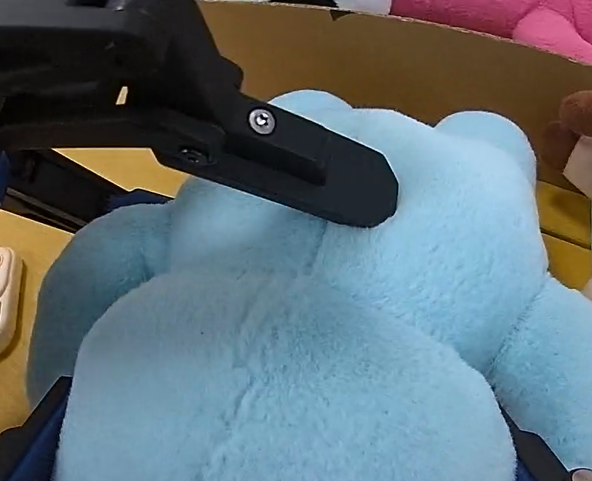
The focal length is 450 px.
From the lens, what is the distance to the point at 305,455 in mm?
73

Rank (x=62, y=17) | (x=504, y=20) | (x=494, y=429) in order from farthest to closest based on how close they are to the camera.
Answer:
(x=504, y=20)
(x=494, y=429)
(x=62, y=17)

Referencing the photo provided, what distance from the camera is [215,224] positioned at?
4.65 inches

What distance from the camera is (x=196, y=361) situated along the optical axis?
83mm

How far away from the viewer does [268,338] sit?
8.5 centimetres

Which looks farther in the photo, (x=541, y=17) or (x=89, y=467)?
(x=541, y=17)

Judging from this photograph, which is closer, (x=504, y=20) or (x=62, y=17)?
(x=62, y=17)

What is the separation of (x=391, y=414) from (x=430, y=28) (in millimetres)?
196

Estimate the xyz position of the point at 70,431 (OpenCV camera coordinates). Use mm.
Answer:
(-48, 41, 81)

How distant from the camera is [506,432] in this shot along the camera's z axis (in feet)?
0.278

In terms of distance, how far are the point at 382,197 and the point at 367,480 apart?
0.066m

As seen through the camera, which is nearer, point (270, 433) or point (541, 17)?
point (270, 433)

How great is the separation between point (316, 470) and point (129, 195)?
136 mm

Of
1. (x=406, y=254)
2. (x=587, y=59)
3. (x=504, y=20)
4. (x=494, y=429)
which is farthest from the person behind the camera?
(x=504, y=20)

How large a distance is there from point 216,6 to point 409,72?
12.9 centimetres

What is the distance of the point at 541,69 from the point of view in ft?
0.614

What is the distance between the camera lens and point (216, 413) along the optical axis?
7.7cm

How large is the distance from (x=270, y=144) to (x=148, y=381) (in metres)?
0.055

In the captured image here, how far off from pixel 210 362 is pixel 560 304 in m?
0.094

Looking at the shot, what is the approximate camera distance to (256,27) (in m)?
0.256

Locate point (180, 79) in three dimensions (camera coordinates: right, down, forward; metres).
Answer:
(-0.021, -0.030, 0.077)

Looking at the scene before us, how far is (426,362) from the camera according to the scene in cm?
8.8

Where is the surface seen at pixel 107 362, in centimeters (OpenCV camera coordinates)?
(-4.0, 2.6, 8.7)
